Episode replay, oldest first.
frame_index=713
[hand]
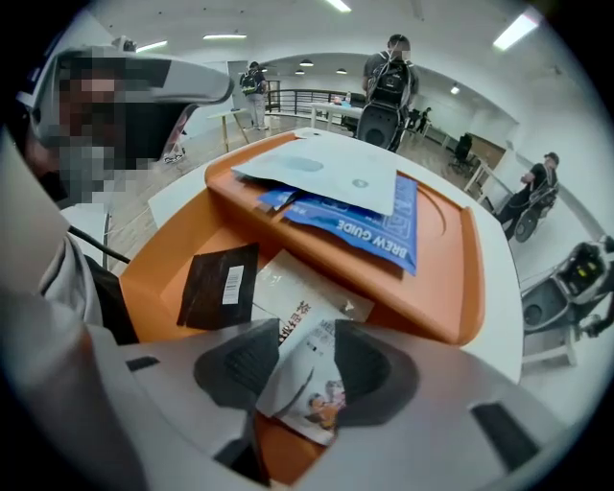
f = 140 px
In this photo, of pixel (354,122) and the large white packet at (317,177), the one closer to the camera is the large white packet at (317,177).
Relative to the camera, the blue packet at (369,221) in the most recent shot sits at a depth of 79 millimetres.
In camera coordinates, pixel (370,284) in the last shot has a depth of 68 millimetres.
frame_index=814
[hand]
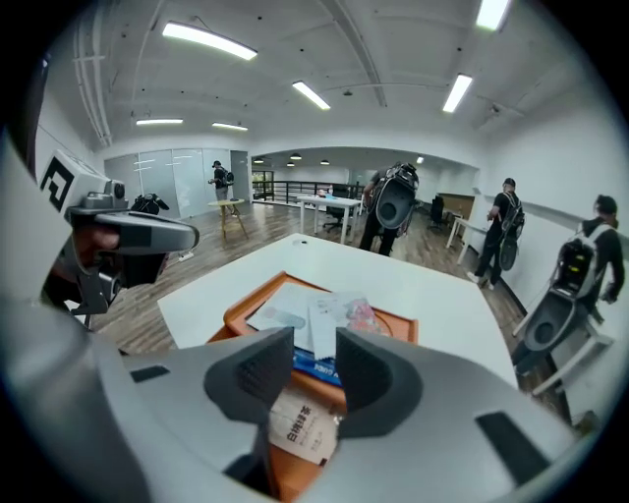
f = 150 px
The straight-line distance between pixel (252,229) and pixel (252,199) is 3143 millimetres.
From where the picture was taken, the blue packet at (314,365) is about 132 millimetres away.
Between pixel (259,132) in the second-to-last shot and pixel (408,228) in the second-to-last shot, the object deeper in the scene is pixel (259,132) in the second-to-last shot.
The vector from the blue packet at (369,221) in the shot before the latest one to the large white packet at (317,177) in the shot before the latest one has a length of 47 millimetres.
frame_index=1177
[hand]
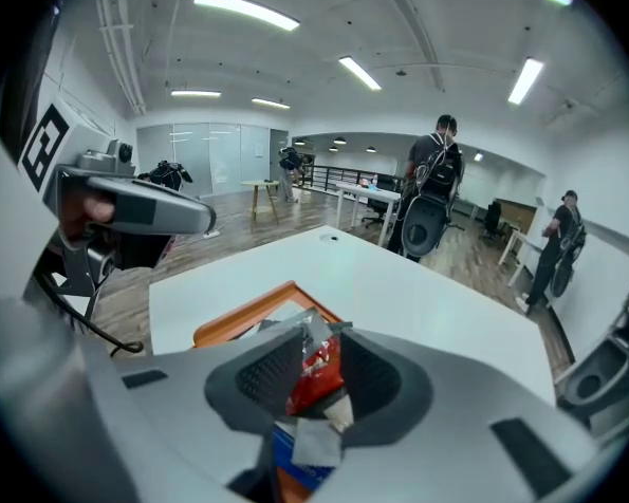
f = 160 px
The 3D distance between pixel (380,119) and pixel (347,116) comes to 1031 millimetres.
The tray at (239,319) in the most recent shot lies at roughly 157 millimetres from the camera.
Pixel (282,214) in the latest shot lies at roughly 3143 millimetres from the camera.
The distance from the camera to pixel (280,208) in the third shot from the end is 93 millimetres.
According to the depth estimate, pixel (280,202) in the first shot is 89 millimetres from the camera.
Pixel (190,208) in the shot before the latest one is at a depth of 3885 millimetres.
